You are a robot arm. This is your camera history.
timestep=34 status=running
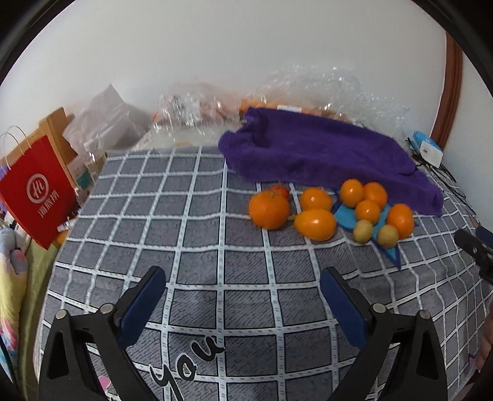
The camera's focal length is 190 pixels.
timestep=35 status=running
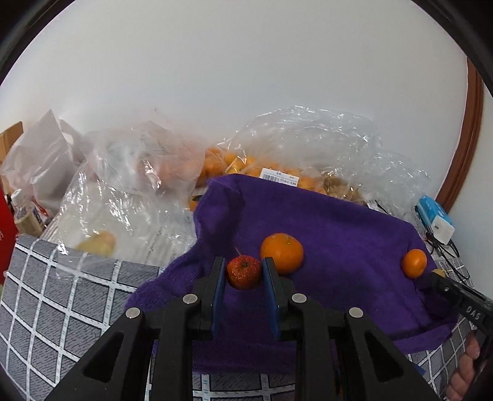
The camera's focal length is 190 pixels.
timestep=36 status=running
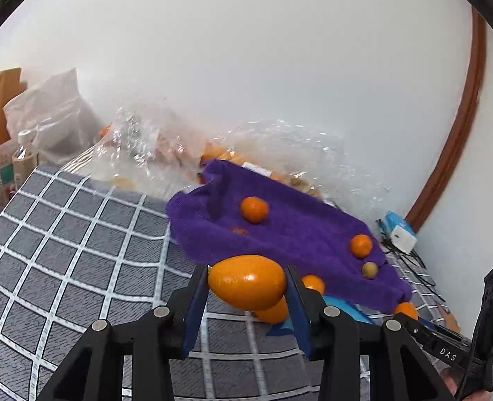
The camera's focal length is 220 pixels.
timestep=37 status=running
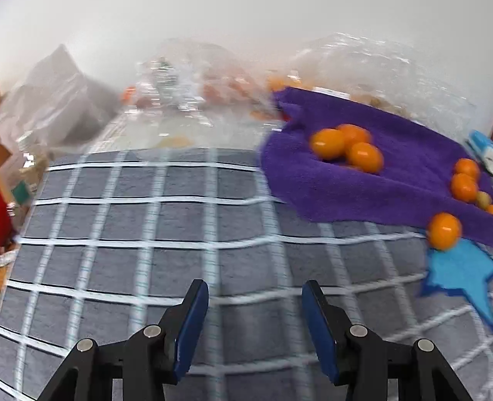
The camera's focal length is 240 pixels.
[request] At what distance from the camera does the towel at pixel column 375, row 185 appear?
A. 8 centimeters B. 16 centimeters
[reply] B
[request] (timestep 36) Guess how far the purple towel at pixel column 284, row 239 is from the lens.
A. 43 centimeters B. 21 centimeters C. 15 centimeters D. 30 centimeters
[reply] D
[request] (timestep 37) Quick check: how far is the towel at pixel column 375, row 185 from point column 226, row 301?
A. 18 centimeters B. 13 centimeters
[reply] B
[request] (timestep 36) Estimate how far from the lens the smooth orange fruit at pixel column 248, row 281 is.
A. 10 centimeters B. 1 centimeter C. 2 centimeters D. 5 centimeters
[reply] A
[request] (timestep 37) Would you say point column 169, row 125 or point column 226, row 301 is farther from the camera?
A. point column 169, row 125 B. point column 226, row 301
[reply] A
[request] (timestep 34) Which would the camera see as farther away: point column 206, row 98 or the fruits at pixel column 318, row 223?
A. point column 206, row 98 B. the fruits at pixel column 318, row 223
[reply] A
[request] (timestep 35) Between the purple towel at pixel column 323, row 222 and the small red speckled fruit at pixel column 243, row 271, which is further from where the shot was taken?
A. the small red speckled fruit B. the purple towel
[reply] B
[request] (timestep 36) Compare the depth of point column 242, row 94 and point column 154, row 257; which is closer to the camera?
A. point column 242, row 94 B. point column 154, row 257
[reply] B
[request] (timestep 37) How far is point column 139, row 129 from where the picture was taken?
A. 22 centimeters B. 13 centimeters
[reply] A
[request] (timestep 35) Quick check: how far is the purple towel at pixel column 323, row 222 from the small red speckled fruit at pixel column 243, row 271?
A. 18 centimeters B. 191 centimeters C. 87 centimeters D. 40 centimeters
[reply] A
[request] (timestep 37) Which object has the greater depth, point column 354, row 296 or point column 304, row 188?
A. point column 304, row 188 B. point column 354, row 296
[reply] A
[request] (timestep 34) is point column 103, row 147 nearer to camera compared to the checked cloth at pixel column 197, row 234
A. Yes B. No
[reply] B
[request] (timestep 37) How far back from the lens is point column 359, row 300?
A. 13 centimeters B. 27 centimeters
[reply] A
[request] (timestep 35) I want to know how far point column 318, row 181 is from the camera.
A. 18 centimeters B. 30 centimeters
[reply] B
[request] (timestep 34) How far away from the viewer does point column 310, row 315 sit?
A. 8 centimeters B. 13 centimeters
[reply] B
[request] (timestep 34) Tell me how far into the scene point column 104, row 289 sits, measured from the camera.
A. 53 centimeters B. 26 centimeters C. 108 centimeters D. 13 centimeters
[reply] D
